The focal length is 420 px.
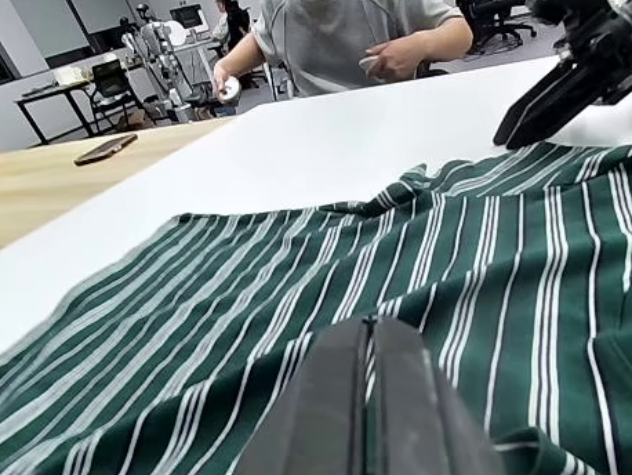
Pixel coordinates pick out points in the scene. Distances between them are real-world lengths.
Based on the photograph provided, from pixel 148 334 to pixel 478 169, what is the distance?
27.3cm

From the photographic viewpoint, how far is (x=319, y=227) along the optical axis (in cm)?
33.9

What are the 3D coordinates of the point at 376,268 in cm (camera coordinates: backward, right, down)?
(-25.3, 3.7, 1.9)

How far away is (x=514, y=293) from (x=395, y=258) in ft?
0.26

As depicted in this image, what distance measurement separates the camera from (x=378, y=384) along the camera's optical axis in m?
0.07

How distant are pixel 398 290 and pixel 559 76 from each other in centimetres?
22.7

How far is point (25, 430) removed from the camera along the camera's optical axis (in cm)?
22.9

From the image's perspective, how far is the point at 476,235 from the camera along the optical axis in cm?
24.9

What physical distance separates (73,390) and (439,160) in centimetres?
32.4

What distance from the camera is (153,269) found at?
1.193ft

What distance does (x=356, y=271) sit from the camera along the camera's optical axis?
256 mm

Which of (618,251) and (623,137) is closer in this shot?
(618,251)

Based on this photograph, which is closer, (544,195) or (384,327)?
(384,327)

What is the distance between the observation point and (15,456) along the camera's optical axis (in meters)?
0.21

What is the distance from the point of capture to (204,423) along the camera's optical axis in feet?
0.60

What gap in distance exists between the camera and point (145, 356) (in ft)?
0.84

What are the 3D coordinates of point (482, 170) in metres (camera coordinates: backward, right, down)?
(-0.329, 0.132, -0.053)

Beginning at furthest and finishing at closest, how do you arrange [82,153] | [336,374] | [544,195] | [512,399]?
[82,153]
[544,195]
[512,399]
[336,374]

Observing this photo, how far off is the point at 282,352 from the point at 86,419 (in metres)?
0.12

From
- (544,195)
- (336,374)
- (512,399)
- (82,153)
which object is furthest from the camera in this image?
(82,153)

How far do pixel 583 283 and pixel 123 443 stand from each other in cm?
21.9

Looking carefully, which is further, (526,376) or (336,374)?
(526,376)

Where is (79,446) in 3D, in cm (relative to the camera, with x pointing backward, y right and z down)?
(-18.7, -10.5, 9.3)
